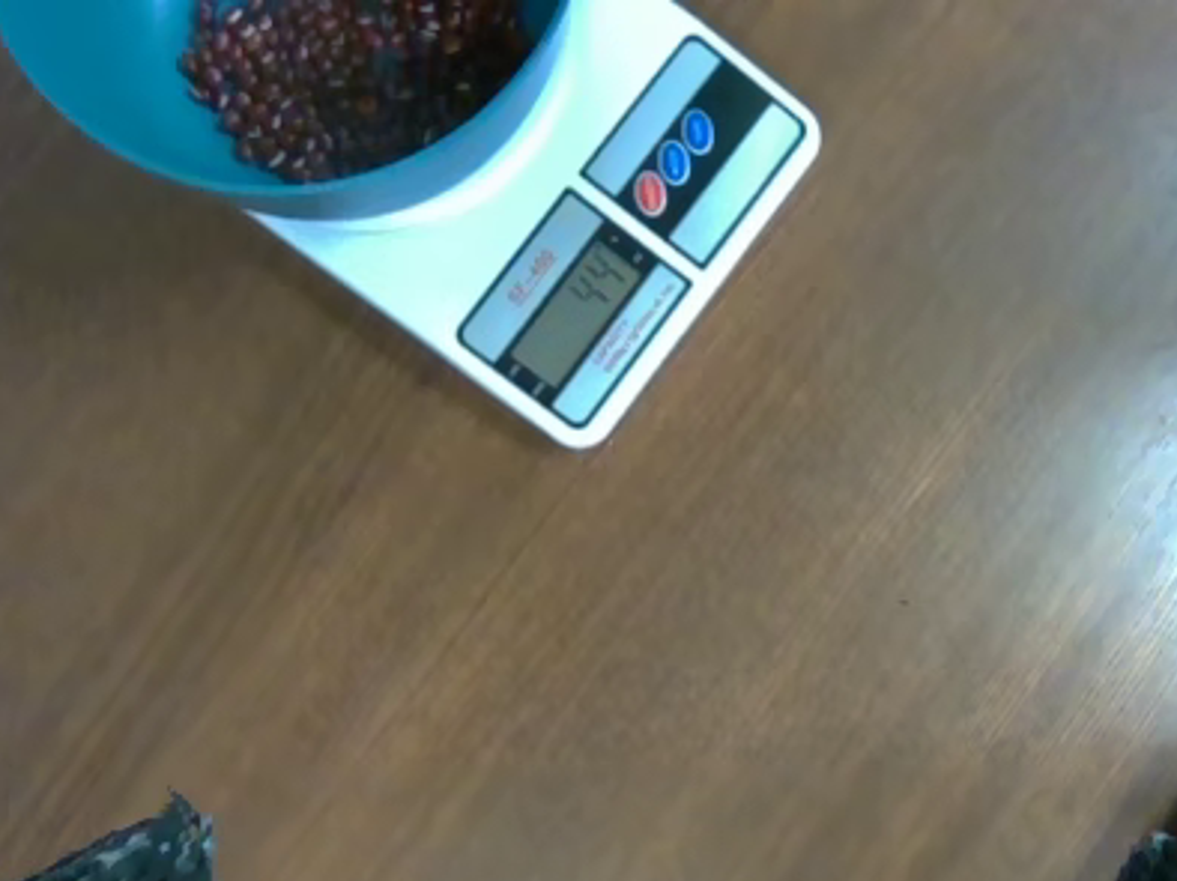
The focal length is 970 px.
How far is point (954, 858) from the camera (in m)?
0.353
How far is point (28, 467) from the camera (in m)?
0.350
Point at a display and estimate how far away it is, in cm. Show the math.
Location: (581, 309)
Edge pixels: (532, 373), (621, 257)
Size in pixels = sqrt((621 - 532)^2 + (373 - 257)^2) = 146 px
Physical size ≈ 5.2 cm
Distance from the camera = focal length * physical size / size in pixels = 970 * 5.2 / 146 = 34.5 cm
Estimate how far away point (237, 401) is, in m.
0.355
